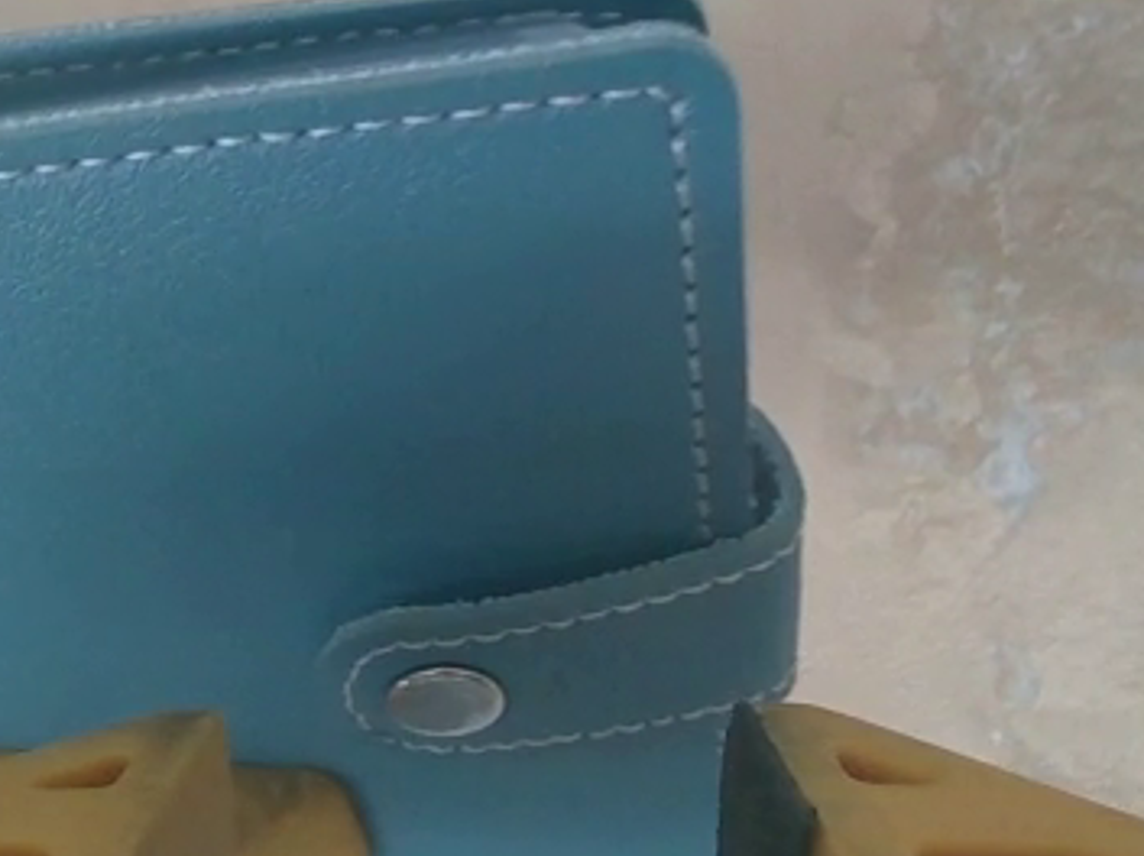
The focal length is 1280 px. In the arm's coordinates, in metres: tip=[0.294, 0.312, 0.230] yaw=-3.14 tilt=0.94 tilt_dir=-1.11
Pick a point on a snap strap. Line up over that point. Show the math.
Snap strap: pixel (581, 656)
Spot straight below the gripper: (627, 768)
Offset right in the image ≈ 0.001 m
Offset up in the image ≈ 0.009 m
Image right, in the arm's axes = (cos(yaw), sin(yaw)) = (cos(-3.14), sin(-3.14)) = (-1.000, -0.002)
Image up, in the arm's axes = (-sin(yaw), cos(yaw)) = (0.002, -1.000)
Move = offset right × image right + offset up × image up = 0.001 × (-1.000, -0.002) + 0.009 × (0.002, -1.000) = (-0.001, -0.009) m
New position = tip + move = (0.294, 0.312) + (-0.001, -0.009) = (0.293, 0.303) m
Length of the move = √((-0.001)² + (-0.009)²) = 0.009 m
Already lined up (within 0.02 m)? 0.009 < 0.02, so yes
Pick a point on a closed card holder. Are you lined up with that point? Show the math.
Closed card holder: pixel (260, 380)
Spot straight below the gripper: (627, 768)
Offset right in the image ≈ -0.007 m
Offset up in the image ≈ 0.026 m
Image right, in the arm's axes = (cos(yaw), sin(yaw)) = (cos(-3.14), sin(-3.14)) = (-1.000, -0.002)
Image up, in the arm's axes = (-sin(yaw), cos(yaw)) = (0.002, -1.000)
Move = offset right × image right + offset up × image up = -0.007 × (-1.000, -0.002) + 0.026 × (0.002, -1.000) = (0.007, -0.026) m
New position = tip + move = (0.294, 0.312) + (0.007, -0.026) = (0.301, 0.286) m
Length of the move = √(0.007² + (-0.026)²) = 0.027 m
Lined up (within 0.02 m)? 0.027 ≥ 0.02, so no
